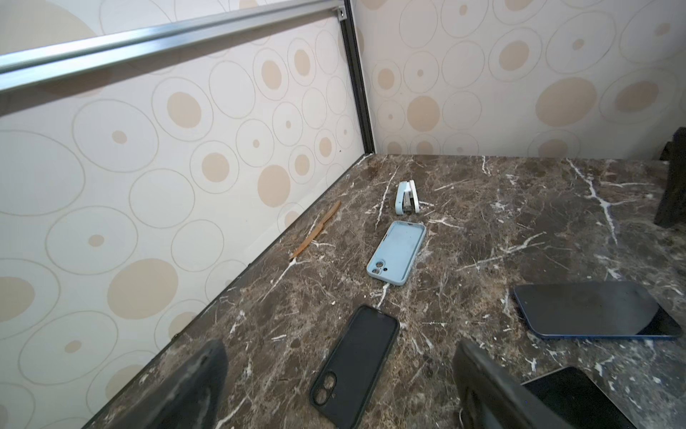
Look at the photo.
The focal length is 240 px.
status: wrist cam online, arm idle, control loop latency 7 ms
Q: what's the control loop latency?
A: 7 ms
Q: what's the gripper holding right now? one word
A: Nothing
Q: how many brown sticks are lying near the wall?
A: One
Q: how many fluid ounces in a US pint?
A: 16 fluid ounces
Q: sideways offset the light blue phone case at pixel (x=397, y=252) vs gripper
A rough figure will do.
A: right 0.12 meters
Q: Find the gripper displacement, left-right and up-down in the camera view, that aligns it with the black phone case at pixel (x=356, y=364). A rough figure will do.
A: right 0.03 meters / down 0.24 meters
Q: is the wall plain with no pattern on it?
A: No, it has circles
